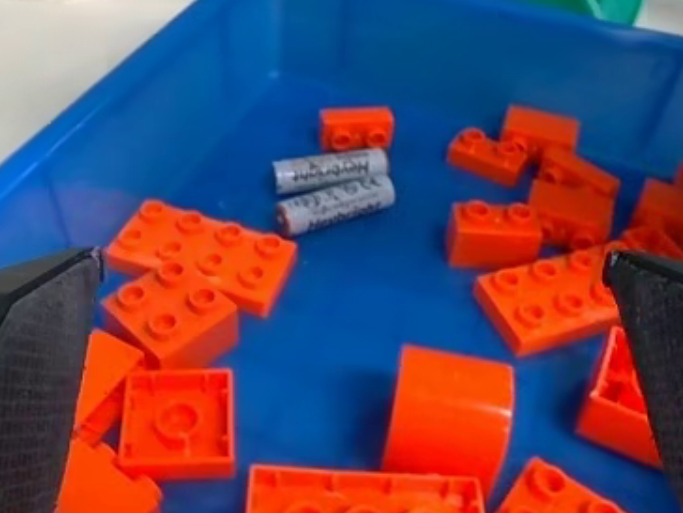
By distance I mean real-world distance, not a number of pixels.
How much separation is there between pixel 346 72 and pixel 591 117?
11.1cm

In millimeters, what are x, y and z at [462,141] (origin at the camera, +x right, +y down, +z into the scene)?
(50, -49, 314)

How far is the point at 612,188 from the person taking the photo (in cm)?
29.3

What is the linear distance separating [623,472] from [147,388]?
0.453 ft

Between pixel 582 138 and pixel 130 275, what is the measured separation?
8.04 inches

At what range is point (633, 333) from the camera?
100mm

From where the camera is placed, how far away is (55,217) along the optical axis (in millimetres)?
219

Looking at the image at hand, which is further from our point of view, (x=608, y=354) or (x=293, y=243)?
(x=293, y=243)

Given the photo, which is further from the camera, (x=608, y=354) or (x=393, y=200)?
(x=393, y=200)

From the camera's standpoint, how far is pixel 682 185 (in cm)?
30.8

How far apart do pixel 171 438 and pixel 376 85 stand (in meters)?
0.205

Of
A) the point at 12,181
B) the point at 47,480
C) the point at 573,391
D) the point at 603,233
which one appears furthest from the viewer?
the point at 603,233

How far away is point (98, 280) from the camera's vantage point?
96 millimetres

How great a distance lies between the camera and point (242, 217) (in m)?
0.280

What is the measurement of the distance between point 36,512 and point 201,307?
147mm

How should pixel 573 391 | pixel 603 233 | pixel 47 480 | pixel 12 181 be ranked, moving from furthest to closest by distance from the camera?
pixel 603 233
pixel 573 391
pixel 12 181
pixel 47 480

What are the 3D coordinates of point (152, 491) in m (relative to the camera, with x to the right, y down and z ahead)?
(-0.048, 0.060, 0.187)

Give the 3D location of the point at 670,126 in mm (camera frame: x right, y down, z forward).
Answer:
(138, -55, 316)

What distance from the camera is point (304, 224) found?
0.878ft

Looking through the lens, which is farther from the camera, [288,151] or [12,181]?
[288,151]

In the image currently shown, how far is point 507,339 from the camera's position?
0.811 ft

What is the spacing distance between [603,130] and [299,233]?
0.148 m

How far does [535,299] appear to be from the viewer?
25.4cm
